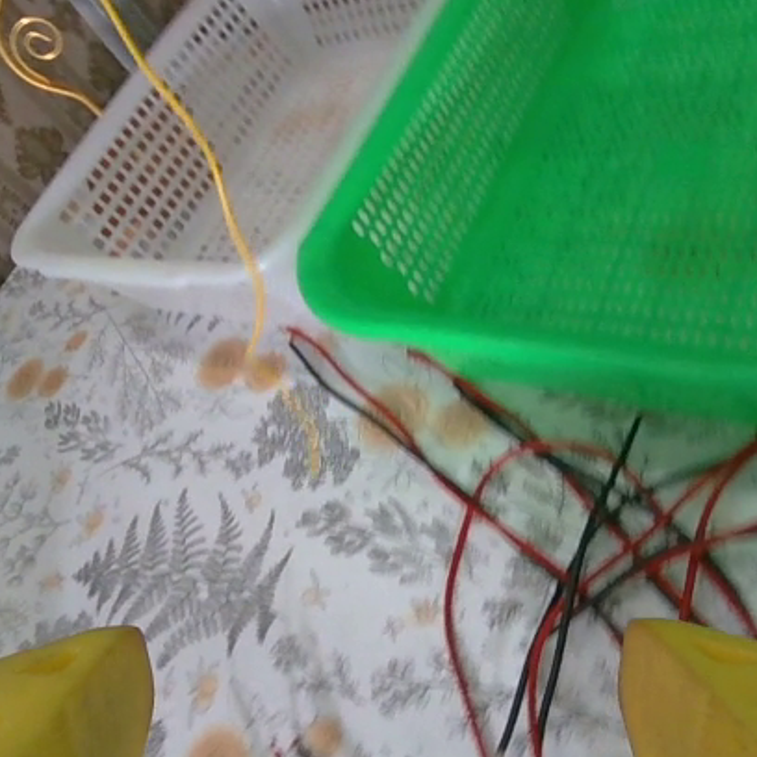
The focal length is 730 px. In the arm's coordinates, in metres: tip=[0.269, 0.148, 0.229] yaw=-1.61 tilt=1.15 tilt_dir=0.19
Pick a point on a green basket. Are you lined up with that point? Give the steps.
Green basket: pixel (654, 177)
Where the gripper would land if lowered straight down: below the picture
Offset right in the picture ≈ 0.071 m
Offset up in the picture ≈ 0.302 m
Picture right, in the arm's axes = (cos(yaw), sin(yaw)) = (cos(-1.61), sin(-1.61)) = (-0.039, -0.999)
Picture up, in the arm's axes = (-sin(yaw), cos(yaw)) = (0.999, -0.039)
Move = offset right × picture right + offset up × picture up = 0.071 × (-0.039, -0.999) + 0.302 × (0.999, -0.039) = (0.299, -0.083) m
Goal = tip + move = (0.269, 0.148) + (0.299, -0.083) = (0.568, 0.065) m
Length of the move = √(0.299² + (-0.083)²) = 0.310 m
Lined up (within 0.02 m)? 0.310 ≥ 0.02, so no
